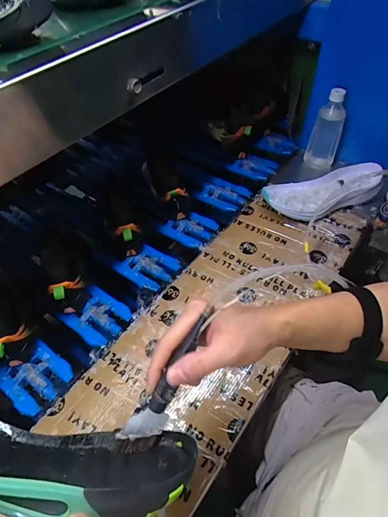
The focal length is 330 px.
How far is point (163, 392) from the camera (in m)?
0.295
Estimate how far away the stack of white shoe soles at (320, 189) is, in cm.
69.9
